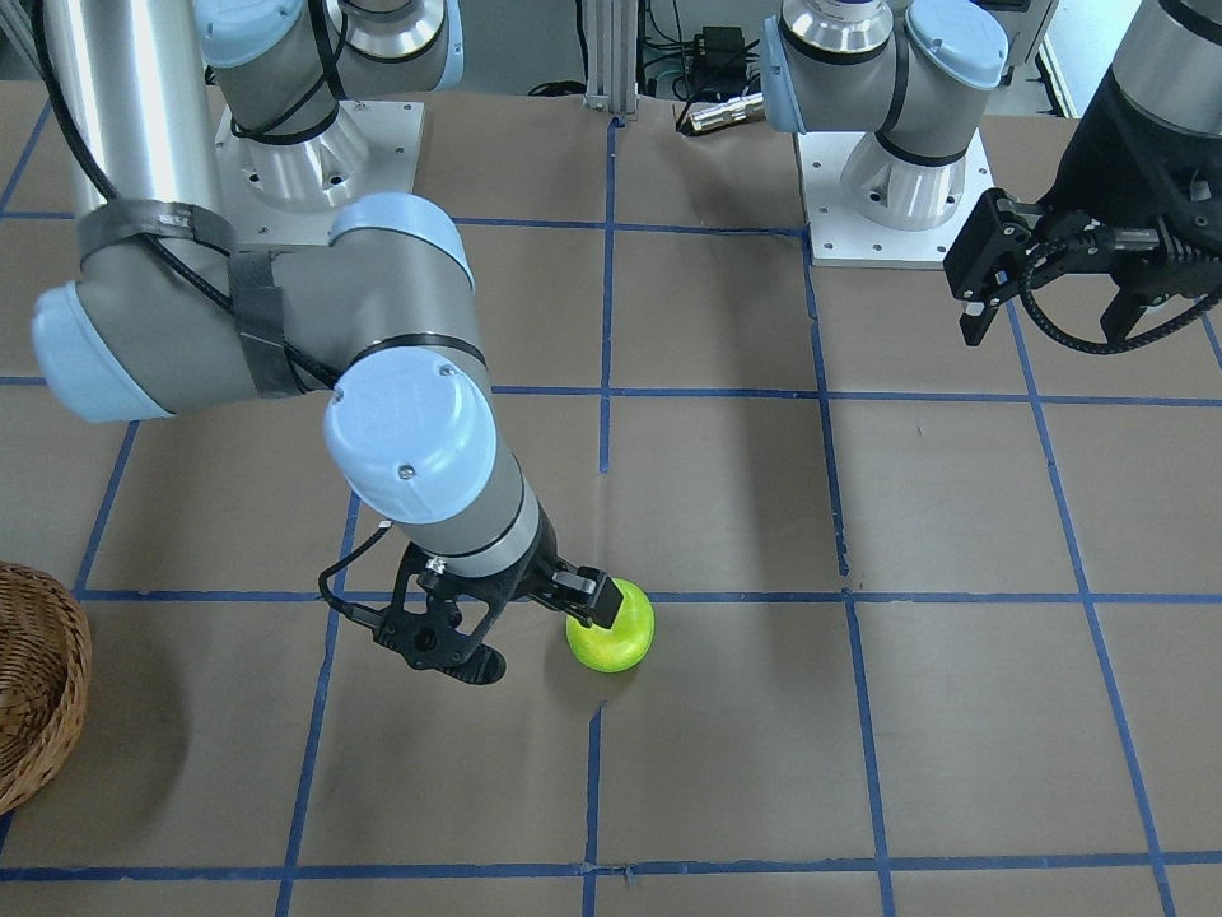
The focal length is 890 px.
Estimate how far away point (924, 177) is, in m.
1.05
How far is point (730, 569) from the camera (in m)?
0.87
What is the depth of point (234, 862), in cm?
72.3
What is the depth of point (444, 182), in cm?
111.5
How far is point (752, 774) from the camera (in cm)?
77.6
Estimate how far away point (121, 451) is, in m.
0.91
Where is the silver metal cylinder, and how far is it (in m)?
(733, 110), 1.181 m
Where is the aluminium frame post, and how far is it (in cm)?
(611, 26), 109.0 cm
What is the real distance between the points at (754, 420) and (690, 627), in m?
0.24
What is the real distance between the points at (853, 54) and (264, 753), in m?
0.86
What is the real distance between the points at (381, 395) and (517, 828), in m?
0.47
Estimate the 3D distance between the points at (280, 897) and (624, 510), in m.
0.44
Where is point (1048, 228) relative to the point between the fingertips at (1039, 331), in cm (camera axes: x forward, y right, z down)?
-8.9, -3.2, -4.1
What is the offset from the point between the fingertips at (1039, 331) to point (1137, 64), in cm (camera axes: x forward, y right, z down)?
-16.4, -2.4, -9.3
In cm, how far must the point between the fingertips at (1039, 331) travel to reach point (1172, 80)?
19.2
